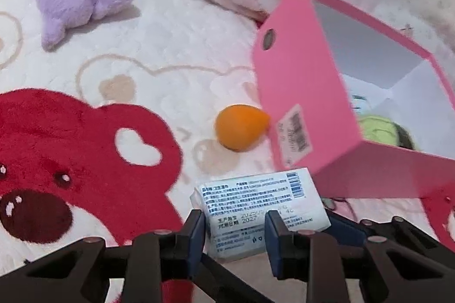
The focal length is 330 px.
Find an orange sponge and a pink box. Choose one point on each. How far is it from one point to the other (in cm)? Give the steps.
Orange sponge: at (240, 124), depth: about 29.5 cm
Pink box: at (325, 58), depth: about 26.9 cm
Difference in the image plane: about 9.3 cm
Depth difference = 29.5 - 26.9 = 2.6 cm
Total distance = sqrt(difference in the image plane^2 + depth difference^2) = sqrt(9.3^2 + 2.6^2) = 9.7 cm
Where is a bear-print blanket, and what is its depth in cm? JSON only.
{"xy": [15, 150], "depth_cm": 20.6}
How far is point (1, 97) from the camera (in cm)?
22.0
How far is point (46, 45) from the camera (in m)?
0.256
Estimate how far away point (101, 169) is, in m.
0.237
